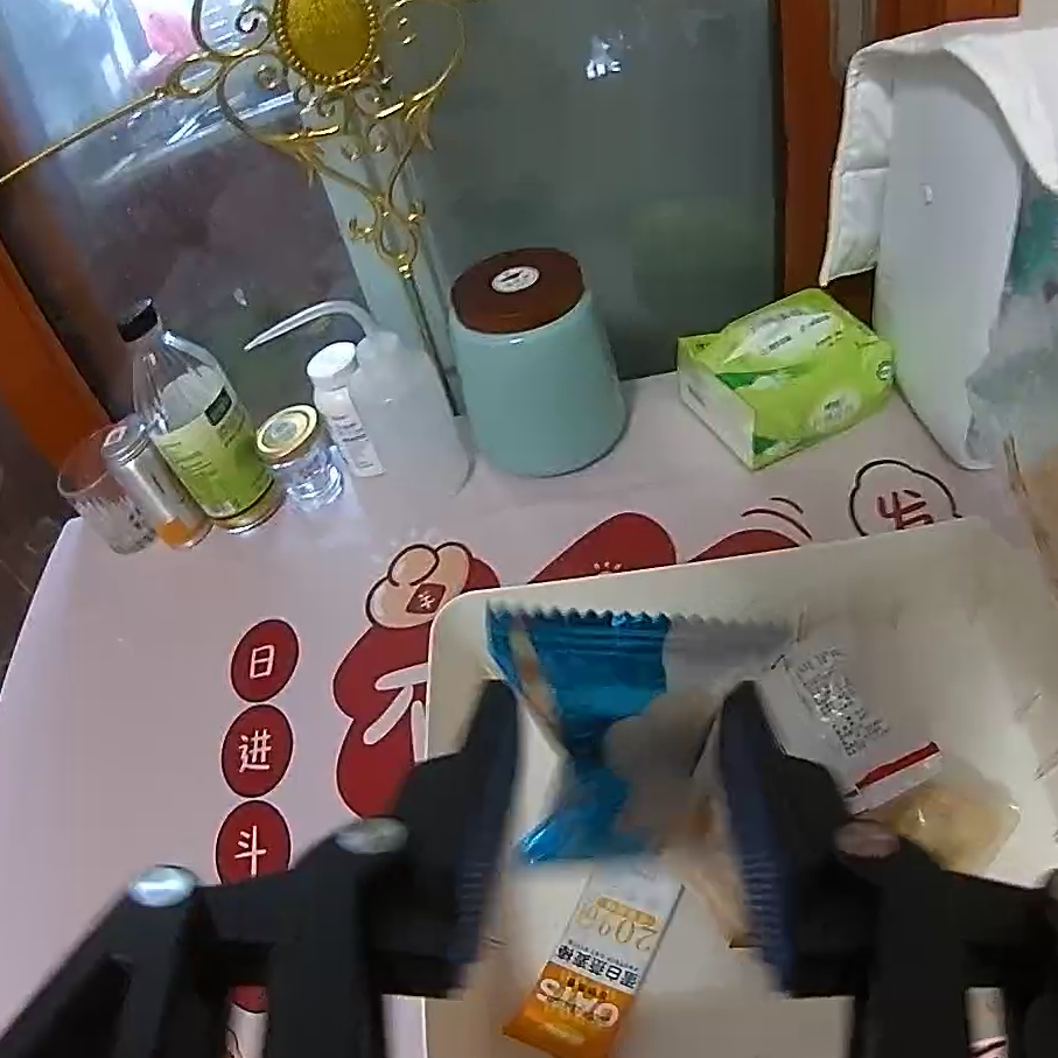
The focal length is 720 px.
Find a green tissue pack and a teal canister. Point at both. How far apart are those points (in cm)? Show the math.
Green tissue pack: pixel (790, 372), depth ≈ 45.0 cm
Teal canister: pixel (537, 368), depth ≈ 43.2 cm
Difference across the image ≈ 16.2 cm
Depth difference = 45.0 - 43.2 = 1.8 cm
Total distance = √(difference across the image² + depth difference²) = √(16.2² + 1.8²) = 16.3 cm
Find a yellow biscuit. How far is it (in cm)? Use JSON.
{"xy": [944, 808], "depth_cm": 29.2}
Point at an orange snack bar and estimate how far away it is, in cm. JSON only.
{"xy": [597, 975], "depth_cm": 27.5}
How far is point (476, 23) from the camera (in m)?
0.37
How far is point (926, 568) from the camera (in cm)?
35.2
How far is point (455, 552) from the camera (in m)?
0.47
